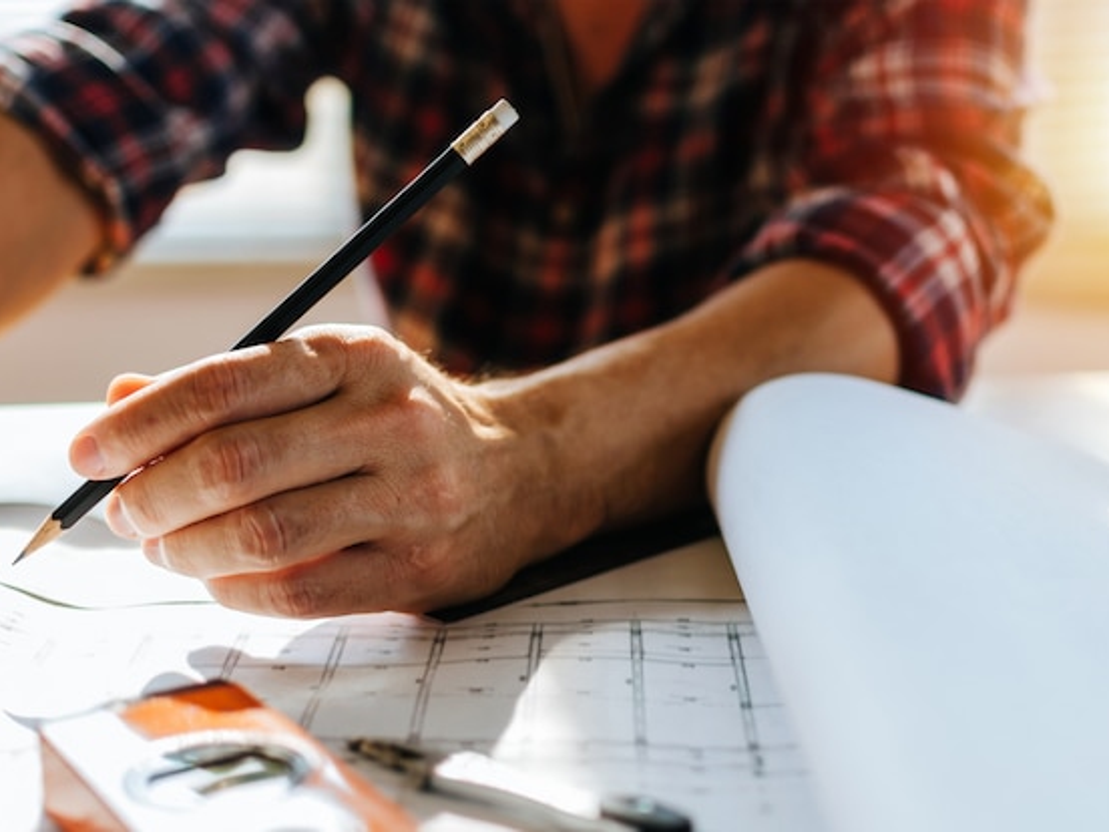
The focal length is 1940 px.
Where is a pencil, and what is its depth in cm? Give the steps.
Position in the image: (320, 284)
Edge pixels: (15, 561), (509, 107)
Size in pixels = sqrt((509 - 15)**2 + (561 - 107)**2) = 671 px
Real size ~ 17.5 cm
Depth = focal length * real size / size in pixels = 1940 * 17.5 / 671 = 50.6 cm
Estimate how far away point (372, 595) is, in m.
0.50
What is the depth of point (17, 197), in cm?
71.1
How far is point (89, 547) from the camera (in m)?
0.57
